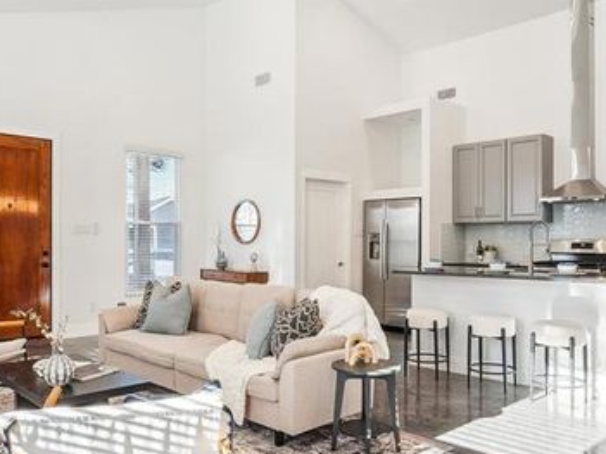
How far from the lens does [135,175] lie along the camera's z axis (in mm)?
8298

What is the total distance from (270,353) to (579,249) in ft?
14.2

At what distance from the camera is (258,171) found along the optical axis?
821 centimetres

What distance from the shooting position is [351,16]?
8.55 m

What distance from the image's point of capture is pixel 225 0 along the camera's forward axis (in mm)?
8773

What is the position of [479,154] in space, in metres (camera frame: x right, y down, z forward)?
(2.20, -0.88, 7.96)

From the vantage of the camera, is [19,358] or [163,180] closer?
[19,358]

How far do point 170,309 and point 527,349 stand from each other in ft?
10.1

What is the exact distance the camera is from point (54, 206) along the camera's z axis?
7.50 metres

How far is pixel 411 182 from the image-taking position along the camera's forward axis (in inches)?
361

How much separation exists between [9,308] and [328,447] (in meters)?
4.88

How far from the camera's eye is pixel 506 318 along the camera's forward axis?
5.31 metres

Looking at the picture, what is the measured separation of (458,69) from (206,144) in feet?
11.7

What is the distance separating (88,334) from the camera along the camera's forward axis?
25.4 ft

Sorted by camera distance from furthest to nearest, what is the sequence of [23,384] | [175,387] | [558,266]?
[558,266]
[175,387]
[23,384]

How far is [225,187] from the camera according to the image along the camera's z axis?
868 centimetres

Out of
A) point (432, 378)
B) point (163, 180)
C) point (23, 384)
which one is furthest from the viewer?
point (163, 180)

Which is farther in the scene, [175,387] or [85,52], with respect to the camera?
[85,52]

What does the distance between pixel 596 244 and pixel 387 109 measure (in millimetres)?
3151

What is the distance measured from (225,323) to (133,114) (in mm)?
4161

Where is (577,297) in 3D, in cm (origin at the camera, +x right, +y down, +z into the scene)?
(224, 59, 513)

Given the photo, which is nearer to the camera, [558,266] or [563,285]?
[563,285]

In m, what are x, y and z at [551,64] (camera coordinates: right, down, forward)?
(2.97, -1.91, 7.69)
